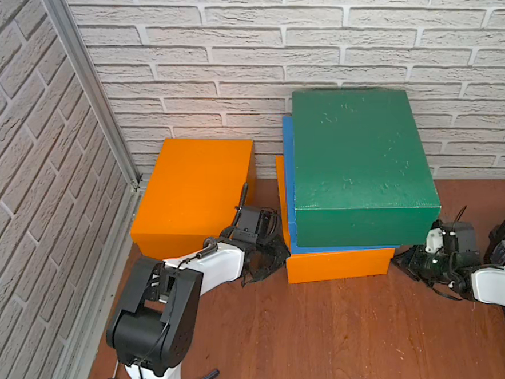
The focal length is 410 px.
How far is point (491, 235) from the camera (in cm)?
97.5
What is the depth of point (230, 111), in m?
1.099
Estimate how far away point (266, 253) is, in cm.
86.8
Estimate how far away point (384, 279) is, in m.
1.022
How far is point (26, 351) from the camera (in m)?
0.806
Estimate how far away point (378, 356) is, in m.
0.900
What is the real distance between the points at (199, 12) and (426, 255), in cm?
72.2
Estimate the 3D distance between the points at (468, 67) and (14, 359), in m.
1.155
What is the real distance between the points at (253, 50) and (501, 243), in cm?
72.0
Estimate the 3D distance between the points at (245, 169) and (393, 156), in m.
0.457
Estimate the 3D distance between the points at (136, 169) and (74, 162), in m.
0.272
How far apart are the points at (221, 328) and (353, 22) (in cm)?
74.4
